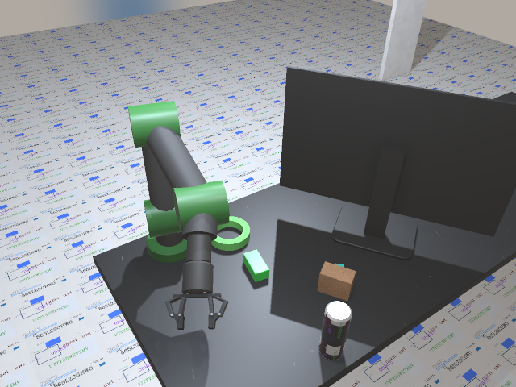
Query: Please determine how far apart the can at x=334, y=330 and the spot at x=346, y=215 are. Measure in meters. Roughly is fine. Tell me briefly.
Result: About 0.5 meters apart.
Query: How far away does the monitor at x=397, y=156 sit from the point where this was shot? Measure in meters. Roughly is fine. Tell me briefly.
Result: Roughly 1.1 meters from the viewpoint.
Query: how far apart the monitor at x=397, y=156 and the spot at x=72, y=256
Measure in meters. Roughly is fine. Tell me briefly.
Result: roughly 1.7 meters
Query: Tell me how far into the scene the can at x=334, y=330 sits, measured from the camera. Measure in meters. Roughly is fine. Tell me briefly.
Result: Approximately 0.9 meters.
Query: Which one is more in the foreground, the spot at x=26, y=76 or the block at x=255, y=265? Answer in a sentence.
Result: It's the block at x=255, y=265.
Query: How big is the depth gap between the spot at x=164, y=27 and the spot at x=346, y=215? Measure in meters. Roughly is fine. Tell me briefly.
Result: Roughly 3.6 meters farther from the camera.
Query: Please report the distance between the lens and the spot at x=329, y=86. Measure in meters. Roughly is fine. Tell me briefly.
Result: Depth: 1.1 meters.
